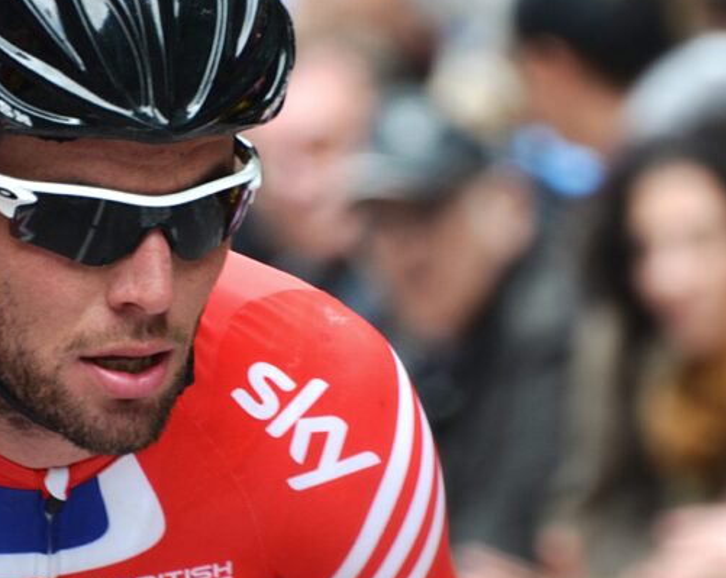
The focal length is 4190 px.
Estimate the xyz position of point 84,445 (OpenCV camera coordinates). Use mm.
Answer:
(-359, 202, 5413)

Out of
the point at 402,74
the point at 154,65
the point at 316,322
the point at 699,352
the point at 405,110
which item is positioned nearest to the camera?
the point at 154,65

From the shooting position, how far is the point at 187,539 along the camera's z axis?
6.02m

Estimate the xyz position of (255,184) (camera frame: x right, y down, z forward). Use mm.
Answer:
(-143, -139, 5595)

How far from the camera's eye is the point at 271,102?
18.1ft

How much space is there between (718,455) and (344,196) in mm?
2719

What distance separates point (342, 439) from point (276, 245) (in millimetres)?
8252

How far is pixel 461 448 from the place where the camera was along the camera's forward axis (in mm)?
10627

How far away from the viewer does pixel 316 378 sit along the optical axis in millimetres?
6081

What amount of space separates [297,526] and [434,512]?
23 centimetres

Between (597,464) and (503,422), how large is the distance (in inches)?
20.9

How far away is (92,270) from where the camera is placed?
529 cm

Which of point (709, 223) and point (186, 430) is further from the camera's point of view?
point (709, 223)

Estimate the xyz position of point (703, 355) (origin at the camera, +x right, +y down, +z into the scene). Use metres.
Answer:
(0.80, 0.16, 9.89)

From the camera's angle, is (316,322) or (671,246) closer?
(316,322)

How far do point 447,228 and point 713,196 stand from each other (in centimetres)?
133

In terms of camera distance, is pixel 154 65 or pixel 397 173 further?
pixel 397 173

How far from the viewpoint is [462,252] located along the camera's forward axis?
11.1 m

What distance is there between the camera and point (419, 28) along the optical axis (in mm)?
17192

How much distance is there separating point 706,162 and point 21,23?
197 inches

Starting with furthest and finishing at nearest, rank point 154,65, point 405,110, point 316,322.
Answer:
point 405,110 → point 316,322 → point 154,65

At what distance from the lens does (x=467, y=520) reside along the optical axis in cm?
1051

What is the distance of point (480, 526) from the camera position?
34.3ft
